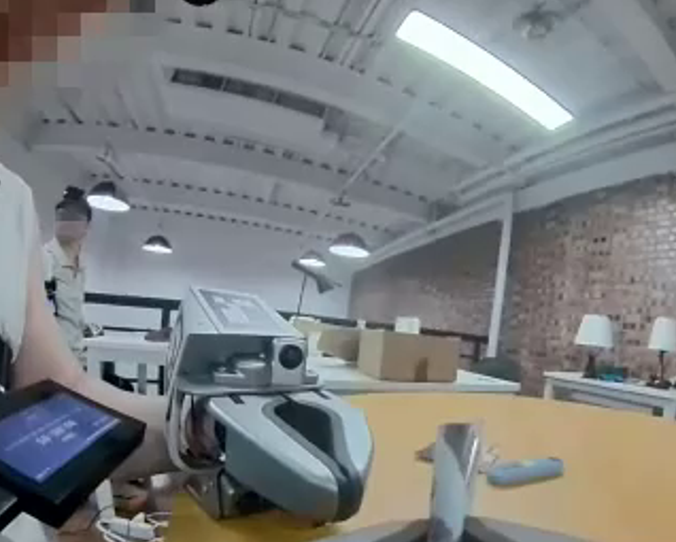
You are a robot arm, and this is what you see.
<question>How far into the scene is the surface at column 545, row 211, counting from the camera?</question>
<answer>Its depth is about 9.3 feet.</answer>
<question>please estimate depth for the surface at column 579, row 364</question>
<answer>The depth is 6.7 feet.</answer>
<question>How far off is the surface at column 653, row 107 from the surface at column 460, row 79?</question>
<answer>Close to 4.8 feet.</answer>
